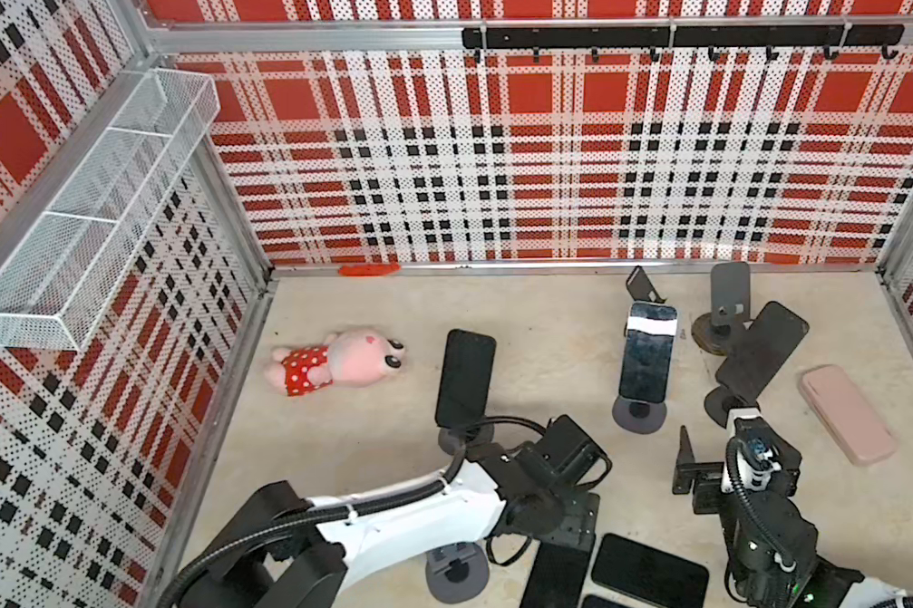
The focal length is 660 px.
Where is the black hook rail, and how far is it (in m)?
(711, 37), 0.895 m
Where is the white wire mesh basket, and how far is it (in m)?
(52, 291), 0.693 m
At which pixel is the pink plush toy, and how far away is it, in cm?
(353, 356), 100.1 cm
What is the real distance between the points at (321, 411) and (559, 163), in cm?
56.2
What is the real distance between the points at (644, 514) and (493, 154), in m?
0.621
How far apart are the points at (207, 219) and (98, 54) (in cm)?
30.7
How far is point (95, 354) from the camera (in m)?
0.832
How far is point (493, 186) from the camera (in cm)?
115.4
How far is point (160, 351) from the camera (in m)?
0.973
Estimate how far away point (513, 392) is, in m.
1.063
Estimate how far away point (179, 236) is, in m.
1.026
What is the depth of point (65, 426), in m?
0.779
